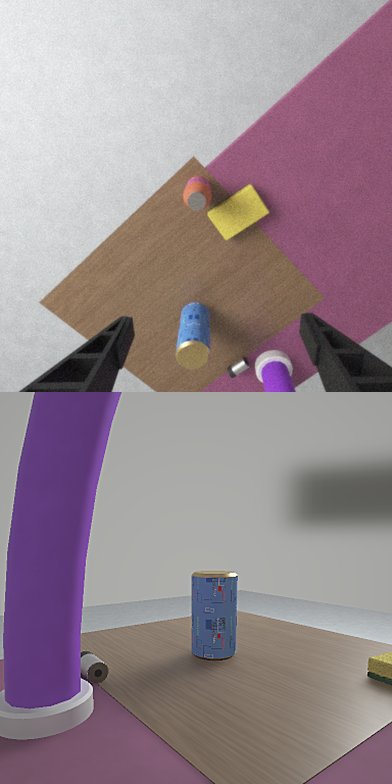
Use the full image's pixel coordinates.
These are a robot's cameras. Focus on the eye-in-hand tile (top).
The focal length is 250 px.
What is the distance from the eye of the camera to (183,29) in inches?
44.63

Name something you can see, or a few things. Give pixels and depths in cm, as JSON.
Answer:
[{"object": "bottle", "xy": [197, 192], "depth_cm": 40.6}, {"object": "sponge", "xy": [238, 211], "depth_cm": 50.2}, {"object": "can", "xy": [194, 336], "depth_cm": 47.4}, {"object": "battery", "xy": [238, 367], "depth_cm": 59.1}]

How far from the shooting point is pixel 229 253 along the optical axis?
1.804ft

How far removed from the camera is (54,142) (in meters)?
1.27

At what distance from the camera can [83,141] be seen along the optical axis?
126.0 centimetres

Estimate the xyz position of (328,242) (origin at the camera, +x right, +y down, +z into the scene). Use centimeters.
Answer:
(29.3, 10.3, 53.6)

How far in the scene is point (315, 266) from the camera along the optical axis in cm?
55.0

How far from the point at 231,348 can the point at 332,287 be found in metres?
0.28

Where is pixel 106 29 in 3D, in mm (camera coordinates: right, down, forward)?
(-378, -710, 1150)

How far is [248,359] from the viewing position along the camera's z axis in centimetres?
61.3

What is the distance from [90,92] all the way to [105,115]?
11.5 cm

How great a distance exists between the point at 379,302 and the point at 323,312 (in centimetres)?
13.6

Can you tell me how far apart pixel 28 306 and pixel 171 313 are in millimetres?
1294

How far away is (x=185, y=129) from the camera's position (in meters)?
1.23

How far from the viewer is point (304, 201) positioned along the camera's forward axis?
51.8 cm
